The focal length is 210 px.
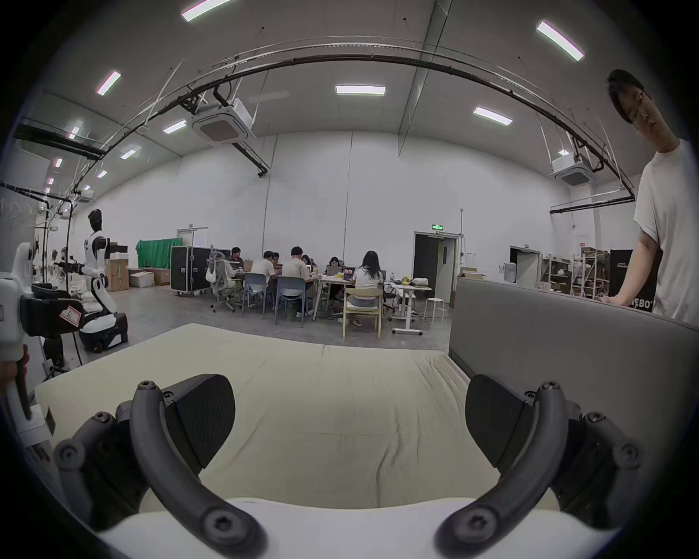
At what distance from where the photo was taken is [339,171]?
5.783m

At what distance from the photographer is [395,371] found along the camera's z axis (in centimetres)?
100.2

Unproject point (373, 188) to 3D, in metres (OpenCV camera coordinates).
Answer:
(0.727, -2.730, 5.798)

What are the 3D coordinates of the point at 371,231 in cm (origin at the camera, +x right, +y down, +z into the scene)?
(65.5, -141.8, 590.8)

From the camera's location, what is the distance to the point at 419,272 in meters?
6.655

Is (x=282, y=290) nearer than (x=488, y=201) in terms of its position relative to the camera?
Yes

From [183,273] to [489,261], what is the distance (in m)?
8.923

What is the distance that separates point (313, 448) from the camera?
47.7cm

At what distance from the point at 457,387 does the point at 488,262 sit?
6575mm

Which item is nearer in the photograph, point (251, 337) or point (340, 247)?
point (251, 337)

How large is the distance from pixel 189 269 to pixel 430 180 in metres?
7.274

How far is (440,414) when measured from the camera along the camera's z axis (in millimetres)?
635

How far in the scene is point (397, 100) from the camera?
3997 mm

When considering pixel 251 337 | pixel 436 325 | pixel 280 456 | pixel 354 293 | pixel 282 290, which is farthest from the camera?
pixel 436 325

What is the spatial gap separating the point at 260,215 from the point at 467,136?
7136 millimetres

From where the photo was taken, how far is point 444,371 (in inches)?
38.68

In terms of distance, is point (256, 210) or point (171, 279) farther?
point (256, 210)

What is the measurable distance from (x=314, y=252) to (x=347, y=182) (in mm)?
2353

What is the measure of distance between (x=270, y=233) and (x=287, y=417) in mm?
6131

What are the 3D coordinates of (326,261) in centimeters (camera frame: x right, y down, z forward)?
(-66.2, -54.1, 601.9)

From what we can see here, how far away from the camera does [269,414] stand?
1.982 ft

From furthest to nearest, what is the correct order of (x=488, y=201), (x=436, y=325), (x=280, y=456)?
(x=488, y=201)
(x=436, y=325)
(x=280, y=456)

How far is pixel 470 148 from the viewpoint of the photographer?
5.512 metres
